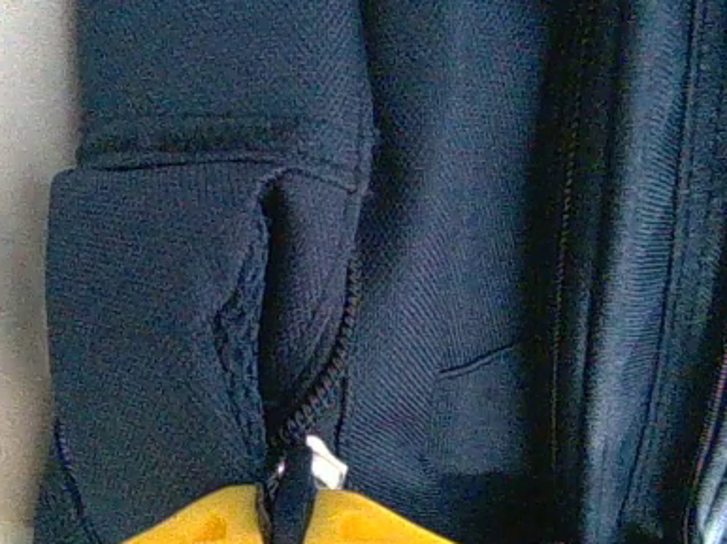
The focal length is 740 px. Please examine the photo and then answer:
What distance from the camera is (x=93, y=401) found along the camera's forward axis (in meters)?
0.110

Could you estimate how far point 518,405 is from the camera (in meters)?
0.178

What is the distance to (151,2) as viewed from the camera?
10.4 cm

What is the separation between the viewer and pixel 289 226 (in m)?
0.106

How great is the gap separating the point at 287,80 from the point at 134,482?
0.212ft

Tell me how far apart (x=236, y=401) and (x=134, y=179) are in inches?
1.38

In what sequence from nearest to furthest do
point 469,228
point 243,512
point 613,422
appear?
point 243,512 < point 469,228 < point 613,422

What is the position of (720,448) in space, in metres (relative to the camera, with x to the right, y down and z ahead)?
(0.079, 0.040, 0.176)

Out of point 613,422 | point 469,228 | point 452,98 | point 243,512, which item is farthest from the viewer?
point 613,422

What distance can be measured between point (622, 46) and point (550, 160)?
2.6 centimetres

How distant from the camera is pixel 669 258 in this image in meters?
0.159

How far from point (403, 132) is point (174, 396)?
6.0 centimetres

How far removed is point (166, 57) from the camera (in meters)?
0.104

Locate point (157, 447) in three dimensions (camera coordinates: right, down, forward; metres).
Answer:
(-0.030, 0.026, 0.107)

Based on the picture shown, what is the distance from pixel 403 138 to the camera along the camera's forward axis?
13.0cm

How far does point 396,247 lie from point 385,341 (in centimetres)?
1.7

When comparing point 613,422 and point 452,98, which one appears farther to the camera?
point 613,422

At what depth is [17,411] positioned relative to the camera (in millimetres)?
118

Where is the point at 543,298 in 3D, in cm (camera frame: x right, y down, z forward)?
(3.9, 0.6, 17.0)

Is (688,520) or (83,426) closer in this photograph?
(83,426)

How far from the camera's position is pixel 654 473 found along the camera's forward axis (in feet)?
0.611

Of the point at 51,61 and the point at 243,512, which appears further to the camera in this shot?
the point at 51,61
